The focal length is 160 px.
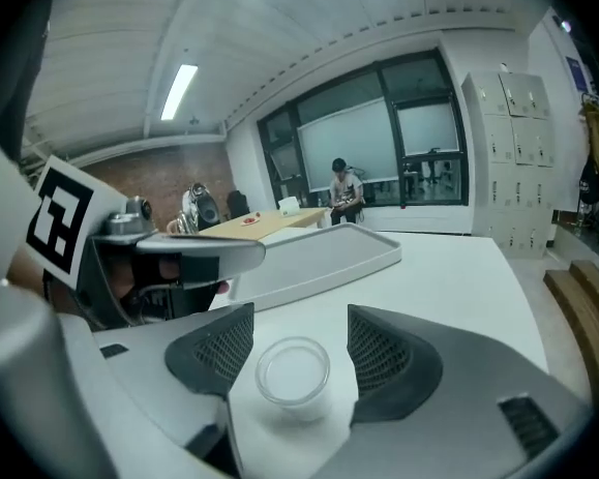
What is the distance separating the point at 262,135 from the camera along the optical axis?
2.928 m

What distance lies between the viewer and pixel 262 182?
313.4cm

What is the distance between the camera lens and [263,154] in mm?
3070

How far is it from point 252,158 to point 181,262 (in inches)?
137.86

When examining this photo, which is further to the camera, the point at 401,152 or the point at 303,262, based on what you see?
the point at 401,152

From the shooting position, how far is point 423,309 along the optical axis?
0.616 feet

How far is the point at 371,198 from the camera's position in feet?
7.520

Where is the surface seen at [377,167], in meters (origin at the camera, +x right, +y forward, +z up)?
(1.151, 2.035, 1.061)

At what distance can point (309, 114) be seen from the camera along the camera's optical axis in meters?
2.292

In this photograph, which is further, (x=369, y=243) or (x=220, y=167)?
(x=220, y=167)

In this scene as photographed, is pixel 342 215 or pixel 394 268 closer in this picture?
pixel 394 268

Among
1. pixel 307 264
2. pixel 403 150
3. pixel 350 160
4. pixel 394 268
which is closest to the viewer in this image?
pixel 394 268

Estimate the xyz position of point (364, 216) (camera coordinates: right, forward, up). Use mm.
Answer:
(966, 2197, 332)

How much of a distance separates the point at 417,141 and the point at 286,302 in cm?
249.6

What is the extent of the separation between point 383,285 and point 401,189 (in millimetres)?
2211

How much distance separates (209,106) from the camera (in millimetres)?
2083

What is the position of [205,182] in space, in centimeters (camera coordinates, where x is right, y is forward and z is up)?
(-219.0, 316.5, 130.4)

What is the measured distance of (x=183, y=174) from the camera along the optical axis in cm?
274.7

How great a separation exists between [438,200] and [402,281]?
2332 mm

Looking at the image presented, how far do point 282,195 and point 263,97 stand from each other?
6.593ft

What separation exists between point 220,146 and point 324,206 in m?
3.020

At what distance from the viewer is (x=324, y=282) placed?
11.14 inches

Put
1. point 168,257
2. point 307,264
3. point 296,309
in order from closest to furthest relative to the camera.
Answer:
point 168,257, point 296,309, point 307,264
